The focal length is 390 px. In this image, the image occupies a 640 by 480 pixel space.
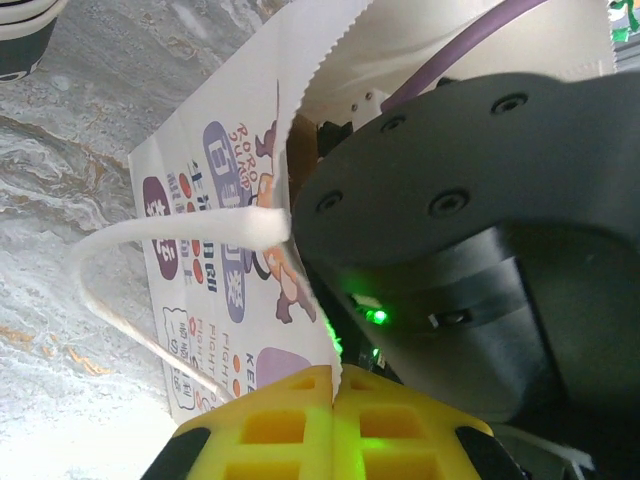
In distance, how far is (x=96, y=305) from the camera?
0.27 metres

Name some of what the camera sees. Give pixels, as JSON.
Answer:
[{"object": "white printed paper bag", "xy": [215, 210]}]

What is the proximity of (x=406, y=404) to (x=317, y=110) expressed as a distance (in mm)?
141

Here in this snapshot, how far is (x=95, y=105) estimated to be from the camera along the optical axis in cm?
27.9

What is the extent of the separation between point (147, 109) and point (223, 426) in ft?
0.97

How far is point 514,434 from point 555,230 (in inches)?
2.36

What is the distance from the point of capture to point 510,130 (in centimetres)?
6.5

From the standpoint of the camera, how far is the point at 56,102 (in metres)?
0.27

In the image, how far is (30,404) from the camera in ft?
0.83

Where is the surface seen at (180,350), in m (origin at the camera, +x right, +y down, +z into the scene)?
(-0.098, 0.074, 0.264)

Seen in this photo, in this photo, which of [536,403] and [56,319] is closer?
[536,403]

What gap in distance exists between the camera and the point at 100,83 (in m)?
0.28

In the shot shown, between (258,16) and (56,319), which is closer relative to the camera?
(56,319)

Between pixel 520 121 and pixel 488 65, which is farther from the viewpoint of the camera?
pixel 488 65

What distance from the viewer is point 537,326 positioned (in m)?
0.06

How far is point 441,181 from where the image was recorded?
6.5 centimetres

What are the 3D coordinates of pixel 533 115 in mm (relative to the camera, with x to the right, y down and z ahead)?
(35, -21, 65)

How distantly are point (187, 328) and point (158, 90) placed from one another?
188mm
